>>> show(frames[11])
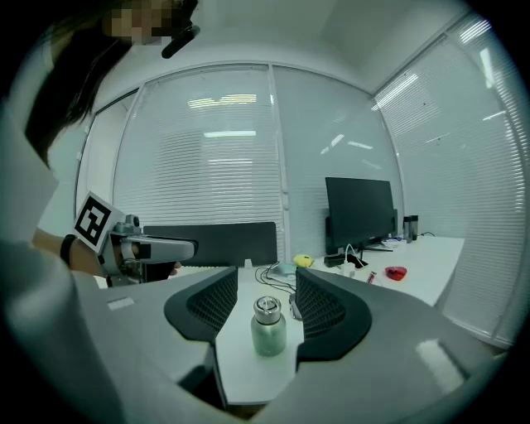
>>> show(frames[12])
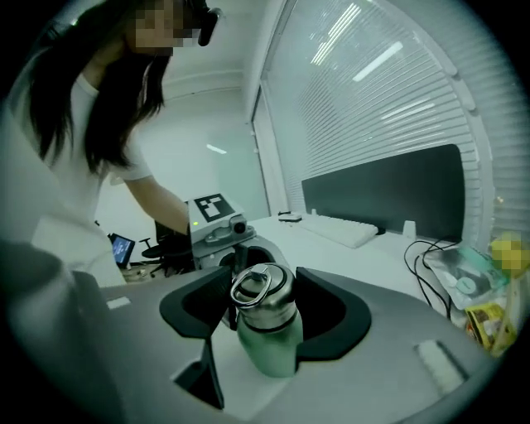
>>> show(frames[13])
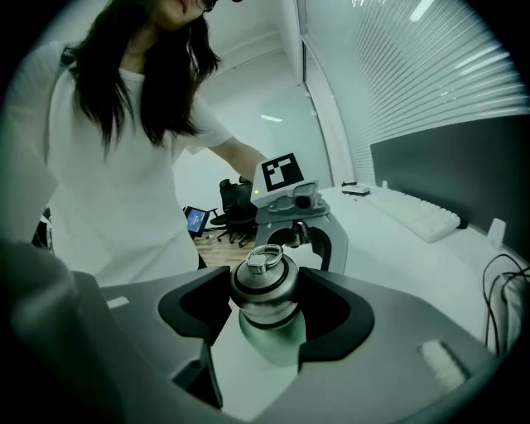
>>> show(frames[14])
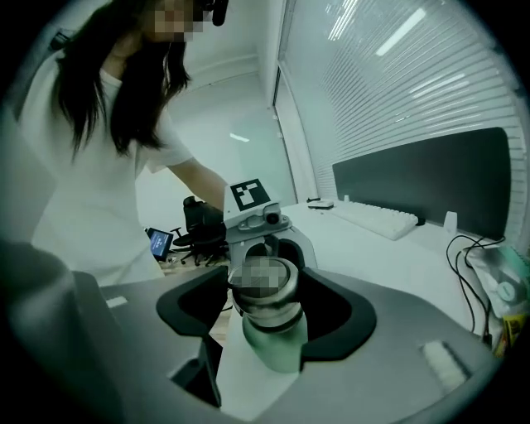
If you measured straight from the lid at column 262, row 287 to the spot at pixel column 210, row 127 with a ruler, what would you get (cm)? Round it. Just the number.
260
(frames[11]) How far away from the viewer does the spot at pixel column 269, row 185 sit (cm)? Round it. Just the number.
72
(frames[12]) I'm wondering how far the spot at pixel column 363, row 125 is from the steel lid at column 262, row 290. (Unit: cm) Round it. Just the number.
60
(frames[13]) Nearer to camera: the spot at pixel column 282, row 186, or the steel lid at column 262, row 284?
steel lid at column 262, row 284
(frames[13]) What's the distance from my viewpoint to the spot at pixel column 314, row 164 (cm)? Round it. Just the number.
188
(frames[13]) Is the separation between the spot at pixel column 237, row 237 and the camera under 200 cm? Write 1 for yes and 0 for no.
0
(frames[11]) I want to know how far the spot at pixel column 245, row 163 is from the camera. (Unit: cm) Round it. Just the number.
71
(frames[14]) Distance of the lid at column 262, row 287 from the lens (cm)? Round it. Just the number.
9
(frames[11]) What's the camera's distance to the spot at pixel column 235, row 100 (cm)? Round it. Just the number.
73
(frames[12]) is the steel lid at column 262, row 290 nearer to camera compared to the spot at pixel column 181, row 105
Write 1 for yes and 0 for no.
1
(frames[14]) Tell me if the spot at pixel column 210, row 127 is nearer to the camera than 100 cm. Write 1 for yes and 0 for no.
0
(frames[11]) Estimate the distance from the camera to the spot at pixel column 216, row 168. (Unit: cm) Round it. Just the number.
69
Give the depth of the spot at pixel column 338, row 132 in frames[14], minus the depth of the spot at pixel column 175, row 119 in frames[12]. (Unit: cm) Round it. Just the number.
-116
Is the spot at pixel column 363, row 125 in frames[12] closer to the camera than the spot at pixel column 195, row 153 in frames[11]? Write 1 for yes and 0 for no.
1
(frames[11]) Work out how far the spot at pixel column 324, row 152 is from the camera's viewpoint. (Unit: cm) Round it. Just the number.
78
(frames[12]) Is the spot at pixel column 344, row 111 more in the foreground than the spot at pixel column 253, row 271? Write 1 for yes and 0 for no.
0
